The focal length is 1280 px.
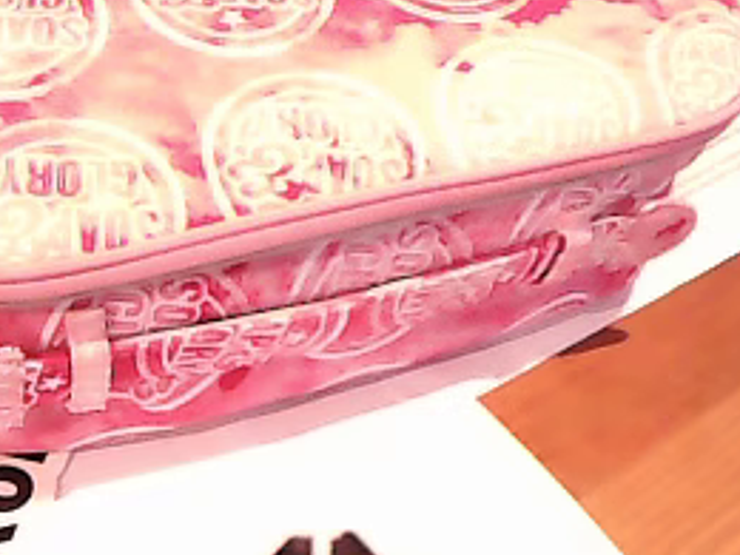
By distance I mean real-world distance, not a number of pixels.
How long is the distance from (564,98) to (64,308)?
13.9 centimetres

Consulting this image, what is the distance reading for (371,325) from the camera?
35.8 cm

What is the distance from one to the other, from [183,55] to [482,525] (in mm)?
151

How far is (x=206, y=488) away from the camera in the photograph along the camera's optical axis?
35.4 cm

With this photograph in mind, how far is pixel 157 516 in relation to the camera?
0.345 m

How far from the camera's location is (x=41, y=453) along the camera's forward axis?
1.169 ft

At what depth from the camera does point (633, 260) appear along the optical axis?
394mm

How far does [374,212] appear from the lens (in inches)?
12.16

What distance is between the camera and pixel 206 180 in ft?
0.983

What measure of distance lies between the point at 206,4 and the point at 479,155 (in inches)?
3.20

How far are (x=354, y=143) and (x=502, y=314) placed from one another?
93mm

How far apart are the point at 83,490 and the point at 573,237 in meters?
0.153

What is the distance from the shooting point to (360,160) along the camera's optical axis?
312mm

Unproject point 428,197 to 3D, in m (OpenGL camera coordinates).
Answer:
(0.014, 0.019, -0.316)

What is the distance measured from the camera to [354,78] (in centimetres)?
32.7

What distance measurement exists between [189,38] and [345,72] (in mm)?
41

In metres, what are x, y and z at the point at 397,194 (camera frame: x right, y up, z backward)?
(0.006, 0.020, -0.311)

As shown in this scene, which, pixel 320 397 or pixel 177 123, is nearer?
pixel 177 123

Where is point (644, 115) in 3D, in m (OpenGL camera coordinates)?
(0.071, 0.042, -0.340)
